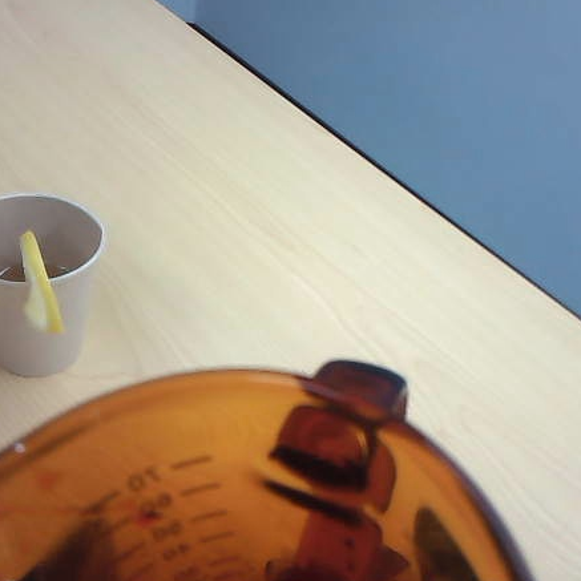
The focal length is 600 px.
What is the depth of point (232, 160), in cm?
61.0
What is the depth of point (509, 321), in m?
0.556
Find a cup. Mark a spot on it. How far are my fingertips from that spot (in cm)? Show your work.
Where the fingertips would meet: at (263, 531), depth ≈ 9.6 cm
Cup: at (68, 232), depth ≈ 36.9 cm
Forward = object depth - fingertip depth = 36.9 - 9.6 = 27.3 cm
Right of the fingertips ≈ -14.4 cm
Down from the fingertips ≈ -7.6 cm
Distance = sqrt(forward^2 + right^2 + down^2) = sqrt(27.3^2 + (-14.4)^2 + (-7.6)^2) = 31.8 cm
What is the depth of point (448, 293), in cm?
55.8
